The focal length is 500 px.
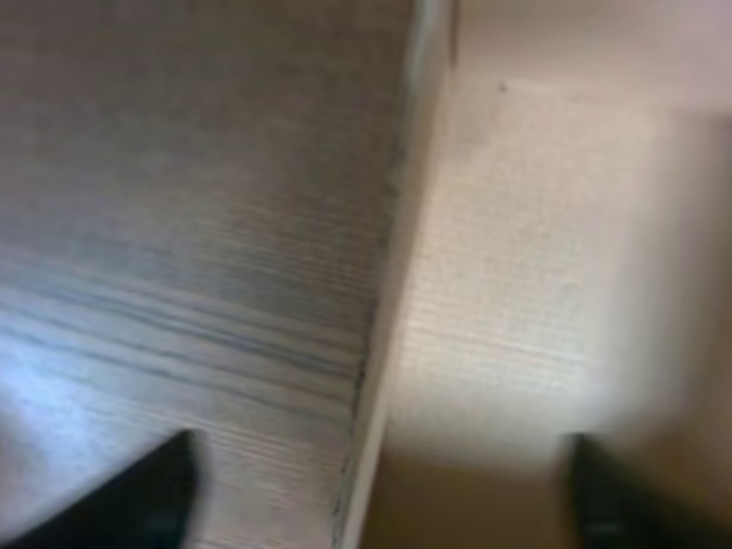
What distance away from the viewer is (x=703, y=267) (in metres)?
0.158

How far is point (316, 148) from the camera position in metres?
0.174

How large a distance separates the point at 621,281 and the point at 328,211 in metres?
0.103

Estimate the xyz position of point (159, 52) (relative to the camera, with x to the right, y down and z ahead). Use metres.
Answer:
(-0.073, -0.079, 0.177)

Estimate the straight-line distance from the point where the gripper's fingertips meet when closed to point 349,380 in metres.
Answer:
0.091

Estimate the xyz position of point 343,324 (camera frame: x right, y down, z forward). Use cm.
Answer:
(-0.8, 1.8, 18.2)

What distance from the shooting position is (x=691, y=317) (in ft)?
0.527

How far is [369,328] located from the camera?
7.11 inches

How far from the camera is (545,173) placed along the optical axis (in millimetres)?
162

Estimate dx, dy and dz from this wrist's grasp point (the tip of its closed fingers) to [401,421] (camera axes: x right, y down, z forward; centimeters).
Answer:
(1.0, 2.0, 8.9)

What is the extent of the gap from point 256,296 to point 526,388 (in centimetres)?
10.4

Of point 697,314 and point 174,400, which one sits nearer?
point 697,314

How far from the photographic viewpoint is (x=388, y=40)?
0.163 meters

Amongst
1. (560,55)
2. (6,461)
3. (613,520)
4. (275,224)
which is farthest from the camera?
(6,461)

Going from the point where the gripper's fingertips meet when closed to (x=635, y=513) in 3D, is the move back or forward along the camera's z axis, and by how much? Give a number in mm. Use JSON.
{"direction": "back", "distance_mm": 29}

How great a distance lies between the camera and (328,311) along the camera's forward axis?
7.17 inches

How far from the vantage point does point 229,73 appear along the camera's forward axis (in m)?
0.175

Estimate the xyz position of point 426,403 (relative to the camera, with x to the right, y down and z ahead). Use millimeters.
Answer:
(22, 47, 181)

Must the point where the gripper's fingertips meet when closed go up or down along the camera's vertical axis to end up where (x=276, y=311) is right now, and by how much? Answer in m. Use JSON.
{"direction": "up", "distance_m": 0.021}

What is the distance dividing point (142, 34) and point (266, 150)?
60 millimetres

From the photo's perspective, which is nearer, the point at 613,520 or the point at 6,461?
the point at 613,520

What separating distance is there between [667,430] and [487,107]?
0.128 metres

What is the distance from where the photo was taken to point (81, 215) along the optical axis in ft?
0.632

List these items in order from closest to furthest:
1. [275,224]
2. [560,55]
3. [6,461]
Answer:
[560,55] → [275,224] → [6,461]

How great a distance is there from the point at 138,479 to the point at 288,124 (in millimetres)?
130

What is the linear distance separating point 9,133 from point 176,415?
0.413 ft

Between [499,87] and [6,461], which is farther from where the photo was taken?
[6,461]
